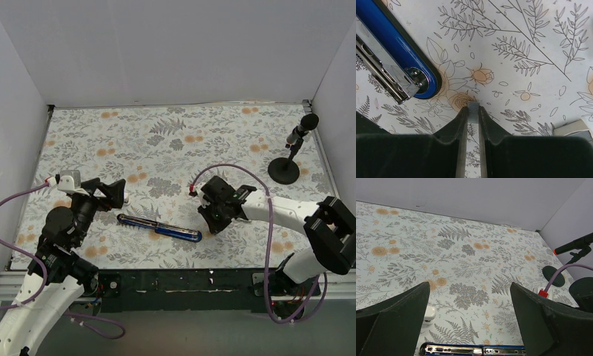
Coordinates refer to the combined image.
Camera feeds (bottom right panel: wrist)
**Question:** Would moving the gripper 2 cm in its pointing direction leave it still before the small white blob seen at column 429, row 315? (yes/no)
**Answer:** Yes

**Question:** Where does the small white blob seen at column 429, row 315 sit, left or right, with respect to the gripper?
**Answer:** It's left for the small white blob seen at column 429, row 315.

